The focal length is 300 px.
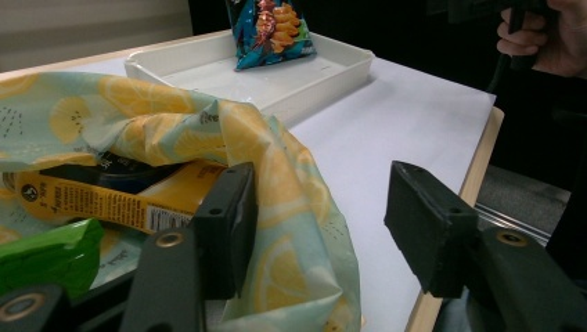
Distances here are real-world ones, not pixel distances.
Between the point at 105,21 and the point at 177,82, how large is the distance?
53.97 inches

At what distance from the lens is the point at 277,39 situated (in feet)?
1.51

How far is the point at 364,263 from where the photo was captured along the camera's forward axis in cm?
22.0

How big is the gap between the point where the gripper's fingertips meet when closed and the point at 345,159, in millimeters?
209

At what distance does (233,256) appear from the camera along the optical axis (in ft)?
0.24

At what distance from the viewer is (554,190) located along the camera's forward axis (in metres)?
1.34

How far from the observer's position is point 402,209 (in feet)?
0.30

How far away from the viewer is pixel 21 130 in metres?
0.16

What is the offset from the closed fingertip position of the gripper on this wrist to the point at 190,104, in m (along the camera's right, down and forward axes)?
(-0.072, -0.045, 0.068)

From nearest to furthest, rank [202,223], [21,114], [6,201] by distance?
[202,223] → [21,114] → [6,201]

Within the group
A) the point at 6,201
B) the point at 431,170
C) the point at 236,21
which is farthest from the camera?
the point at 236,21

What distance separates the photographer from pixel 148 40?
162.9 cm

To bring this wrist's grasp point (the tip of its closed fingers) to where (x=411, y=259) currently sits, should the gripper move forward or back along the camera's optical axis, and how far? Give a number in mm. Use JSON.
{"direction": "back", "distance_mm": 27}

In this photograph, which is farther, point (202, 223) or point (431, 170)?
point (431, 170)

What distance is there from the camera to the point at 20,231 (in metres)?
0.20

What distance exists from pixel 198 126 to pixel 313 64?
0.40 metres

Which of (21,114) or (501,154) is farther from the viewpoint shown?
(501,154)

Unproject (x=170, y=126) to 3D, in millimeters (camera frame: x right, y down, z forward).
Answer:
(-67, -22, 163)

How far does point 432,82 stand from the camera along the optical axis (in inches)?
20.53

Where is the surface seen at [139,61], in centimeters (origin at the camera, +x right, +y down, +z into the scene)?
(-19.9, -13.5, 38.5)

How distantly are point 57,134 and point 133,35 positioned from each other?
1683mm

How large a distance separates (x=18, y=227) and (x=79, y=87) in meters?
0.11

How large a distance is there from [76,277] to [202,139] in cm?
8.0

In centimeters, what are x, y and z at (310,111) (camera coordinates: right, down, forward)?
(2.2, -7.0, 38.6)

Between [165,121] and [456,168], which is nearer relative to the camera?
[165,121]

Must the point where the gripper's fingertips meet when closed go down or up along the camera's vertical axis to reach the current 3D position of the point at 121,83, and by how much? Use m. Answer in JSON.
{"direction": "up", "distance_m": 0.055}

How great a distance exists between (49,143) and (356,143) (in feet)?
0.90
